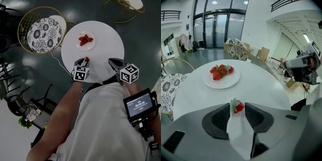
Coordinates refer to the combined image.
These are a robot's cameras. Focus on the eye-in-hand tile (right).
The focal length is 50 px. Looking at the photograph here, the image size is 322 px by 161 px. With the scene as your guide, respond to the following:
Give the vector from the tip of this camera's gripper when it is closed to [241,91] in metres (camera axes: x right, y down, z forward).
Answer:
(0.002, -0.015, 0.049)

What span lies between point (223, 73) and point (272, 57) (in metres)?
4.259

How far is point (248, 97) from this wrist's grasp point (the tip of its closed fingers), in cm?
4.7

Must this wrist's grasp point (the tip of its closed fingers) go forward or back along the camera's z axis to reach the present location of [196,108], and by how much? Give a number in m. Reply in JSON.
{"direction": "back", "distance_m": 0.025}

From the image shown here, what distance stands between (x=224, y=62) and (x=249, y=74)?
17.0cm

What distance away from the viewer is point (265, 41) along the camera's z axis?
2.305m

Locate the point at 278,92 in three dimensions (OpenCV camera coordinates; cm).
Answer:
(17.6, 5.5, 19.7)

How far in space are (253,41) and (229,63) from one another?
10.452ft

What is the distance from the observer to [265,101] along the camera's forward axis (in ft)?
0.501

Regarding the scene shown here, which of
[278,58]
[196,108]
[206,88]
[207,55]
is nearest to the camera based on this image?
[196,108]

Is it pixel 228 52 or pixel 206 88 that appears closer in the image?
pixel 206 88

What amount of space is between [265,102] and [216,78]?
19.0 centimetres

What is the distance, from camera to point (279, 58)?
3179 millimetres

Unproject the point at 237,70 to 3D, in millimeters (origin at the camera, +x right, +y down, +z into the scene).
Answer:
(-17, -46, 222)

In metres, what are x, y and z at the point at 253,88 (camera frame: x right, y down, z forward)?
(0.047, 0.031, 0.180)

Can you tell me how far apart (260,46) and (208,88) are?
3.562 m

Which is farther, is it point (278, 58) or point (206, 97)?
point (278, 58)

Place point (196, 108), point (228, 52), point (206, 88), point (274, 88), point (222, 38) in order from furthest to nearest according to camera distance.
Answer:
point (222, 38) > point (228, 52) > point (274, 88) > point (206, 88) > point (196, 108)

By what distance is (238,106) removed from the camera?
0.107 m

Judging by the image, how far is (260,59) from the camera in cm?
292.1

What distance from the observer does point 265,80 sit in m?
0.233

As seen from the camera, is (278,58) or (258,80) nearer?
(258,80)

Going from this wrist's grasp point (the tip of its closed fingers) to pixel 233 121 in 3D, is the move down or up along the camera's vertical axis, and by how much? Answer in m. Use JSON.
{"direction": "down", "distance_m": 0.050}

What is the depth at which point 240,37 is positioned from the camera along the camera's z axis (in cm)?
239.9

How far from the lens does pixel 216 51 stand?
241.4 centimetres

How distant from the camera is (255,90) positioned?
0.174 m

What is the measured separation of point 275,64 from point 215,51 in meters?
4.588
